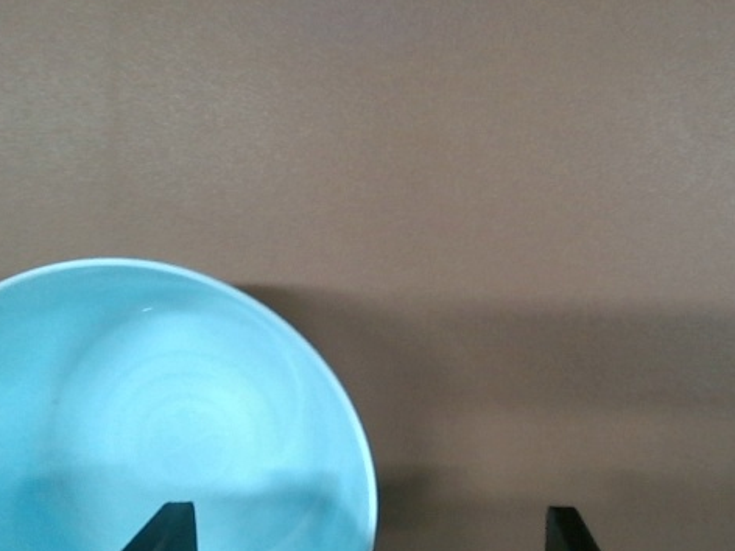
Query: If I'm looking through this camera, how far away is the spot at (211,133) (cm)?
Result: 18.3
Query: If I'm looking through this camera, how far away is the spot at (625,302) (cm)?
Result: 17.7
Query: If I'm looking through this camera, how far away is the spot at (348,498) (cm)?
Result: 16.1
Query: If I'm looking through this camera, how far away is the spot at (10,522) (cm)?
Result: 17.8
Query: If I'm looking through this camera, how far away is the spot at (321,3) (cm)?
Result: 17.9
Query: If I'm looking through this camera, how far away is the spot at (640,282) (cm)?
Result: 17.6
